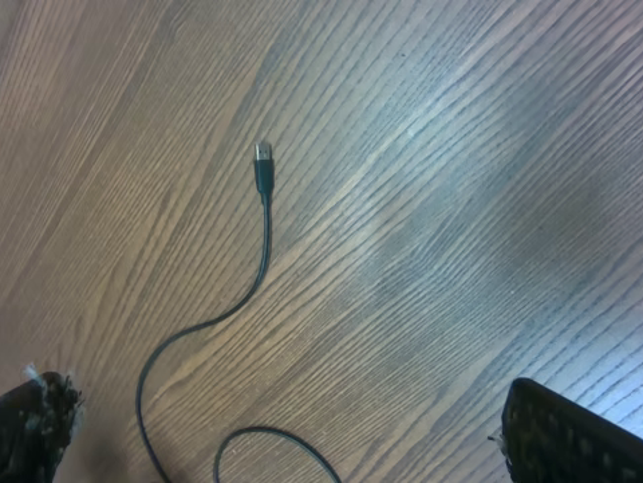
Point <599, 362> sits 307 millimetres from the camera.
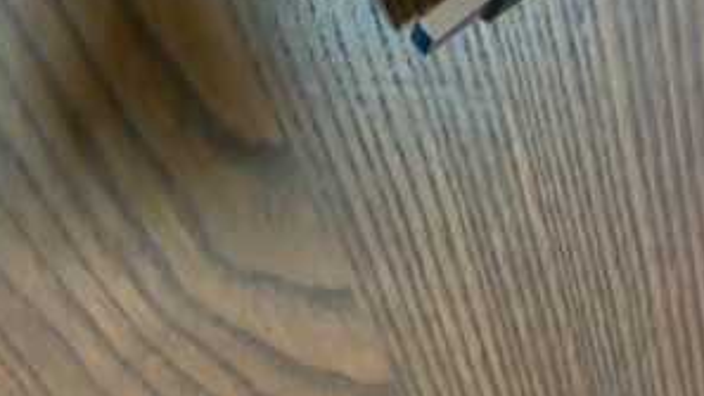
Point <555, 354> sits 194 millimetres from the camera.
